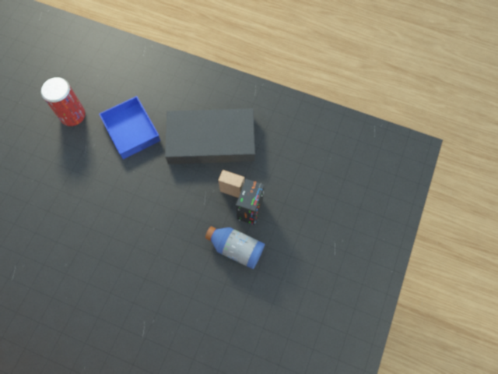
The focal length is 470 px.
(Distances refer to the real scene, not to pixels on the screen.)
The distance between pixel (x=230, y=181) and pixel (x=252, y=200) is 81 mm.
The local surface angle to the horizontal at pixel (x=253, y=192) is 0°.
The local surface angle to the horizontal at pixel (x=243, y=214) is 90°.
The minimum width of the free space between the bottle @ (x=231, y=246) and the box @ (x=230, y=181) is 85 mm.
